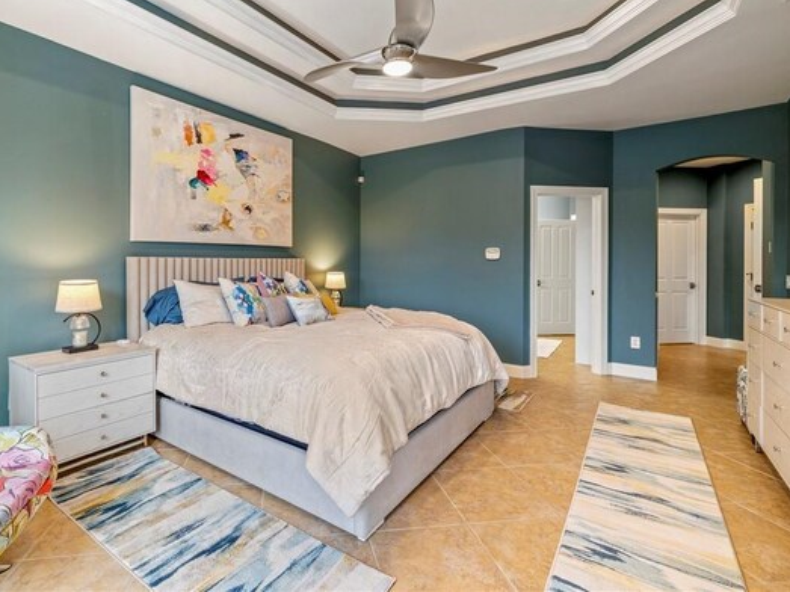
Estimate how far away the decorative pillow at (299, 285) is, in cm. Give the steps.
Opposite edges: (282, 279), (320, 295)
Real size ≈ 40.1 cm
Size in the image = √((320 − 282)² + (295 − 279)²) = 41 px
Focal length ≈ 410 px
Depth = focal length × real size ÷ size in the image = 410 × 40.1 ÷ 41 = 401.0 cm
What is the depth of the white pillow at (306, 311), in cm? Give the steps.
Opposite edges: (286, 296), (330, 316)
Real size ≈ 41.6 cm
Size in the image = √((330 − 286)² + (316 − 296)²) = 48 px
Depth = focal length × real size ÷ size in the image = 410 × 41.6 ÷ 48 = 355.3 cm
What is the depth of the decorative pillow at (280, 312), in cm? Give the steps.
Opposite edges: (275, 295), (282, 326)
Real size ≈ 26.1 cm
Size in the image = √((282 − 275)² + (326 − 295)²) = 32 px
Depth = focal length × real size ÷ size in the image = 410 × 26.1 ÷ 32 = 334.4 cm
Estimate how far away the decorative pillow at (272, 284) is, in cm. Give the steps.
Opposite edges: (256, 285), (284, 285)
Real size ≈ 26.3 cm
Size in the image = 284 − 256 = 28 px
Depth = focal length × real size ÷ size in the image = 410 × 26.3 ÷ 28 = 385.1 cm
